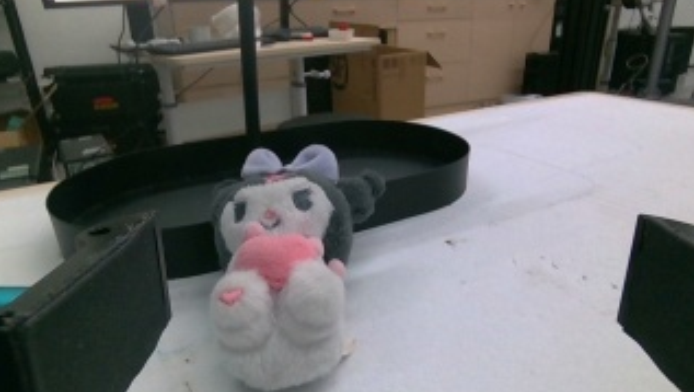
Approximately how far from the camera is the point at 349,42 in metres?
1.817

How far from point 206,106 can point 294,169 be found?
187.3cm

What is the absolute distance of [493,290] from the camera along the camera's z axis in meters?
0.233

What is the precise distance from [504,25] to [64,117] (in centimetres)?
264.5

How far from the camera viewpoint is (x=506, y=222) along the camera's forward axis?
31.2 cm

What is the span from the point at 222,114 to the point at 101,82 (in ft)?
3.273

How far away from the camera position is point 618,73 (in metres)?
3.464

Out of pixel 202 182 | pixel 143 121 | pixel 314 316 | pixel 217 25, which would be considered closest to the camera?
pixel 314 316

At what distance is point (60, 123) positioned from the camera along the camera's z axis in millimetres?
2474

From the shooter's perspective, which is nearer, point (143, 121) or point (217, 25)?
point (217, 25)

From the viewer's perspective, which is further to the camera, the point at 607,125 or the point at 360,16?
the point at 360,16

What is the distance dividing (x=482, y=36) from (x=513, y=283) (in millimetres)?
3044

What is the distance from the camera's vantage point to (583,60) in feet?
4.893

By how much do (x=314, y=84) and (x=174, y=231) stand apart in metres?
2.400

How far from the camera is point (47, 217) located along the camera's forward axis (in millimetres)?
335

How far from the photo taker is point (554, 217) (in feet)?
1.047

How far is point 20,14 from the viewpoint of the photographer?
2523 mm

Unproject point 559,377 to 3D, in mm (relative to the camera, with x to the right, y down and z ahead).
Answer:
(79, 68, 175)

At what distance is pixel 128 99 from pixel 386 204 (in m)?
2.619

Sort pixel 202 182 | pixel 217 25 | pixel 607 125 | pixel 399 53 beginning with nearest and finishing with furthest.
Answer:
pixel 202 182
pixel 607 125
pixel 217 25
pixel 399 53

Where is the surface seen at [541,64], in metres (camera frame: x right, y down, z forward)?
(1.271, -0.858, 3.109)

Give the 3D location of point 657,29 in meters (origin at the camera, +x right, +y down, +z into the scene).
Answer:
(1.938, -1.039, 2.965)

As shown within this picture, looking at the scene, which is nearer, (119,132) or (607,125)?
(607,125)
